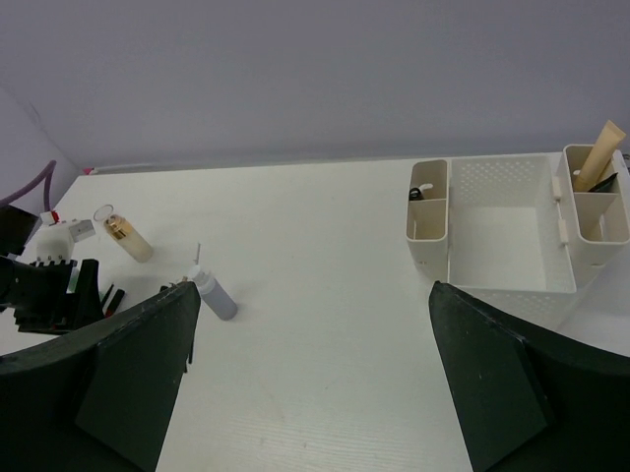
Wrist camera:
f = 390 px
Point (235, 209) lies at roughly 28.1 inches from the camera.
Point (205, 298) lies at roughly 20.7 inches from the camera.
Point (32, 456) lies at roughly 2.6 inches from the camera.
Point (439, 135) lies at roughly 26.3 inches from the camera.
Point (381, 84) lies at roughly 24.1 inches from the camera.
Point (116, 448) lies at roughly 3.5 inches from the camera.
